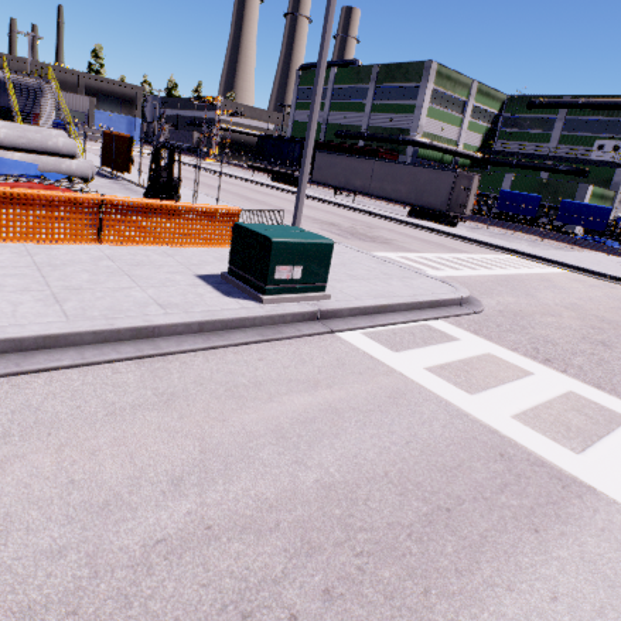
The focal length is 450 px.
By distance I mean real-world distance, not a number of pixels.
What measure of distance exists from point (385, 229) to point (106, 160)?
51.5ft

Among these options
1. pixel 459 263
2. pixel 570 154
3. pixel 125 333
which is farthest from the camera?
pixel 570 154

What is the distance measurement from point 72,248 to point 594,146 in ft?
189

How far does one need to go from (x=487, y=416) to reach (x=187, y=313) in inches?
167

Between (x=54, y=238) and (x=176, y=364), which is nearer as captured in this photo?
(x=176, y=364)

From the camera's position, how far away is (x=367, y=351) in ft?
23.1

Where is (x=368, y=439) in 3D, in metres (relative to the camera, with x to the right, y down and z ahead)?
(0.61, 1.32, 4.78)

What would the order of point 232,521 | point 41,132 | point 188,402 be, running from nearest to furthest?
point 232,521
point 188,402
point 41,132

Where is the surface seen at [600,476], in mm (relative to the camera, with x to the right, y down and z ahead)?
(3070, 1733, 4848)

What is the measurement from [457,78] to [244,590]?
57.7 metres

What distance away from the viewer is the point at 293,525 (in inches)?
139

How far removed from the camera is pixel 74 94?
233ft

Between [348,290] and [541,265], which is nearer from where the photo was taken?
[348,290]

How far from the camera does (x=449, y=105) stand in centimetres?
5100

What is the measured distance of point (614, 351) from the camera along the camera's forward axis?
9.26 m

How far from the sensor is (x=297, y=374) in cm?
592

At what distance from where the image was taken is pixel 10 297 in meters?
6.04

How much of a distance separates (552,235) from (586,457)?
3471 centimetres

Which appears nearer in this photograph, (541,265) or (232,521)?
(232,521)

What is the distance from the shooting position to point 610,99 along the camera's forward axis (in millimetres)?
46918

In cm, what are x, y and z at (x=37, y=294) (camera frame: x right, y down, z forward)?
(-375, -24, 628)

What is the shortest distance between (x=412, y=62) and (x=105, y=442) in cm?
5489

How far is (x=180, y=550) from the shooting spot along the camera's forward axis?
3.16m
